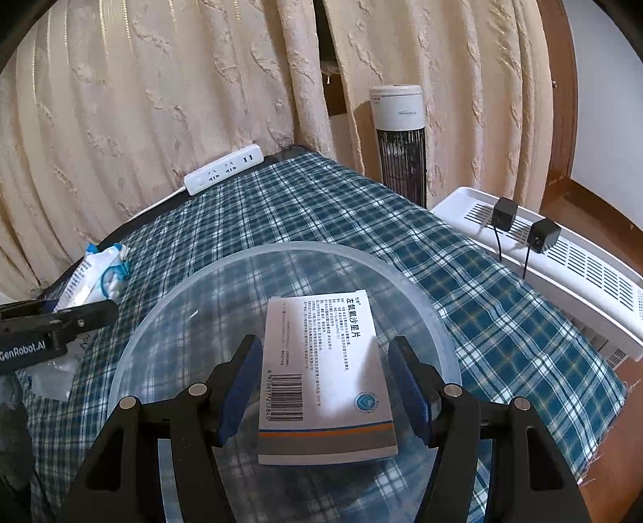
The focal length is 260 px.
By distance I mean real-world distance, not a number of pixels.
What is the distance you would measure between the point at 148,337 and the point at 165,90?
0.503 meters

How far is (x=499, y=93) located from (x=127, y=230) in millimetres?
1128

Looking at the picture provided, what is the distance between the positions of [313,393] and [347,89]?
1.838ft

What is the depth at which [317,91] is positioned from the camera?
44.0cm

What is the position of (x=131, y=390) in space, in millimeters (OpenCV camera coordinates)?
(-145, 96, 134)

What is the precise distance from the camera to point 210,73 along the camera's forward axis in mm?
381

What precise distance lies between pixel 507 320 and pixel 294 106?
559mm

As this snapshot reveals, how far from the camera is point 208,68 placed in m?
0.371

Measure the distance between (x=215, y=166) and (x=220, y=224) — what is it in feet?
0.781

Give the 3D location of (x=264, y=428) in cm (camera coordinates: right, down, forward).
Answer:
(-2.7, 7.7, 9.8)

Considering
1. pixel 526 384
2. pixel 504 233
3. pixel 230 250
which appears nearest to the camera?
pixel 526 384

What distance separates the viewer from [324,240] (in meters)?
0.247

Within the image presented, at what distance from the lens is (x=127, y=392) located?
13.0 cm

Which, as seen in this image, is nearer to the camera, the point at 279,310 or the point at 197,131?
the point at 279,310

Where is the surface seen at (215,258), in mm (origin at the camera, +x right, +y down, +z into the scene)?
(-119, -5, 270)

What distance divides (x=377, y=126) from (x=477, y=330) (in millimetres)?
498

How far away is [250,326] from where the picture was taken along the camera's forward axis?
0.188 meters

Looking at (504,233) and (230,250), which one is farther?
(504,233)

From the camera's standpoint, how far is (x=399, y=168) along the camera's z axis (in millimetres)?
564

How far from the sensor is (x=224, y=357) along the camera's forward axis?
0.171m

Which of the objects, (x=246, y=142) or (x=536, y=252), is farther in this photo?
(x=246, y=142)

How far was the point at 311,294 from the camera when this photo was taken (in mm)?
199

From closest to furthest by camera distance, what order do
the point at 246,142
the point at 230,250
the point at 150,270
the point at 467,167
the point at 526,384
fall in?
1. the point at 526,384
2. the point at 230,250
3. the point at 150,270
4. the point at 246,142
5. the point at 467,167
